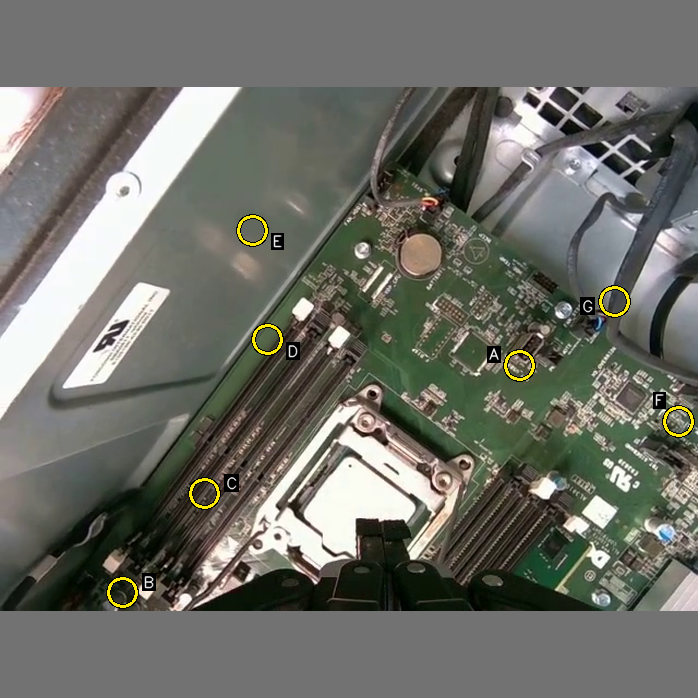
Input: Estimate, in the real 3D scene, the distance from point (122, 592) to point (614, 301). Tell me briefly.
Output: About 265 mm apart.
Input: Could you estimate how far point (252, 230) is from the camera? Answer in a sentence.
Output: It's about 131 mm away.
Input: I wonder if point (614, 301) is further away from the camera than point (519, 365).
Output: no
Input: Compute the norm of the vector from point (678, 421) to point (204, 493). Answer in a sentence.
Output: The distance is about 233 mm.
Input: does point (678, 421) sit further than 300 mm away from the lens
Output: no
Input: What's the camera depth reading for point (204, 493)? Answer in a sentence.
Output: I'd say 212 mm.
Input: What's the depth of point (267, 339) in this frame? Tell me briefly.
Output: About 210 mm from the camera.
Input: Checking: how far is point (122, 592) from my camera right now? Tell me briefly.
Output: Estimated at 215 mm.
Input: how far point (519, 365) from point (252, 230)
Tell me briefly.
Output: About 142 mm apart.
